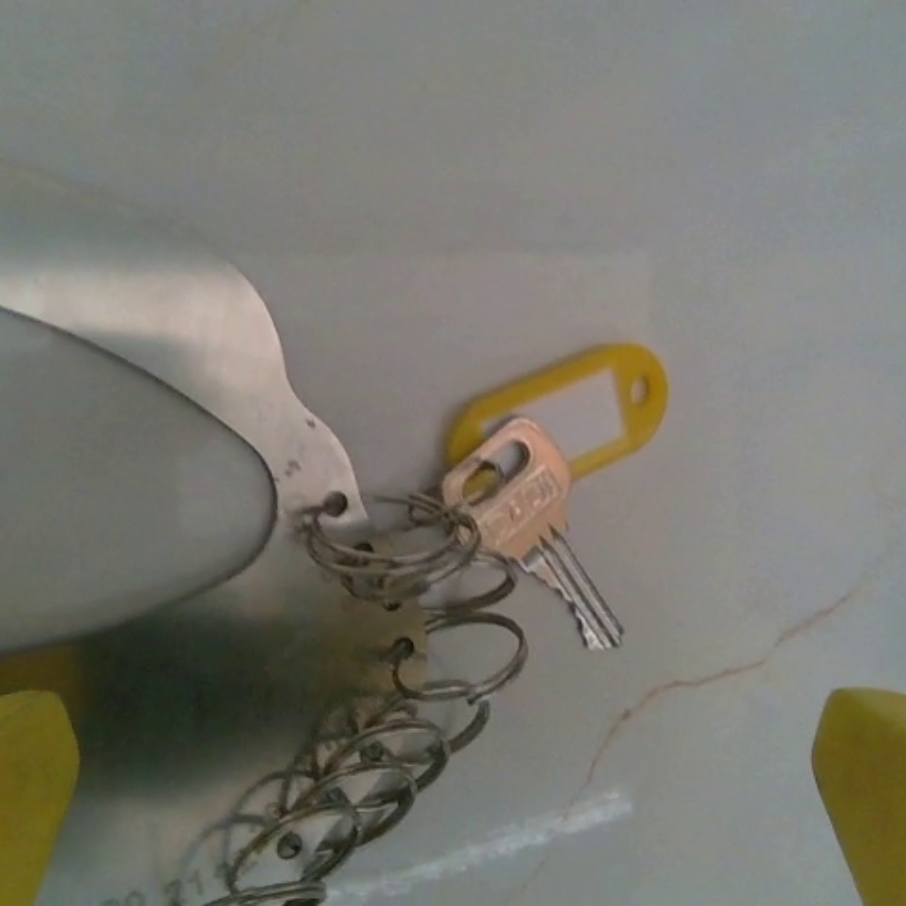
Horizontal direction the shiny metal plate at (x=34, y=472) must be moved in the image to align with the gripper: right.
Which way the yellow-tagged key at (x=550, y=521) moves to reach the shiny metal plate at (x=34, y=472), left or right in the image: left.
